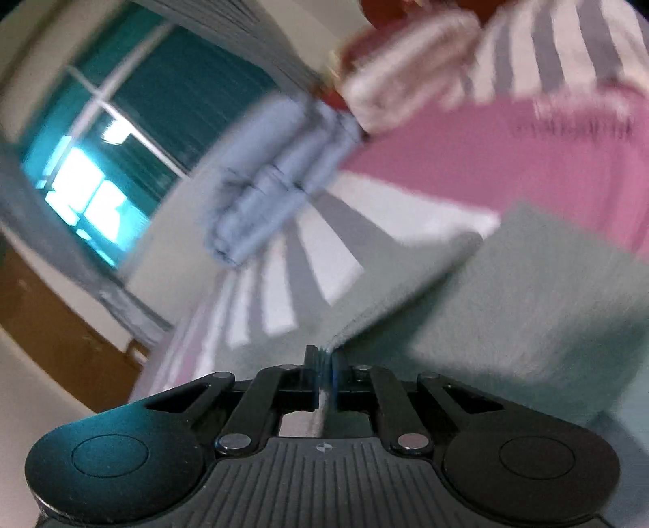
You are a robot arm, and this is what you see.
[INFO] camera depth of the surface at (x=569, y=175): 181 mm.
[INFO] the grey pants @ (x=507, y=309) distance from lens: 164 mm.
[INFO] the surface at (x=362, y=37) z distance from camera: 612 mm.
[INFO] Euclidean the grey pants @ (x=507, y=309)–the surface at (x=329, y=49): 1802 mm.
